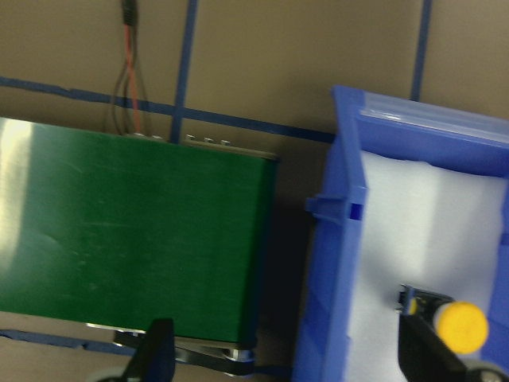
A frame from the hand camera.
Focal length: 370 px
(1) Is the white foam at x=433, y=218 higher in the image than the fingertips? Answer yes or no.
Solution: yes
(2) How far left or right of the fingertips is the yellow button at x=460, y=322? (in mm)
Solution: 138 mm right
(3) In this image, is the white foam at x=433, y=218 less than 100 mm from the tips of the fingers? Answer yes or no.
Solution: no
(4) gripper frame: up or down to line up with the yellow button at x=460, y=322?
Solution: down
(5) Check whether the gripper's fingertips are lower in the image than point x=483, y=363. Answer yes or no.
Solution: no
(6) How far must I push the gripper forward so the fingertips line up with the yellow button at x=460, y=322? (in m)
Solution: 0.108 m
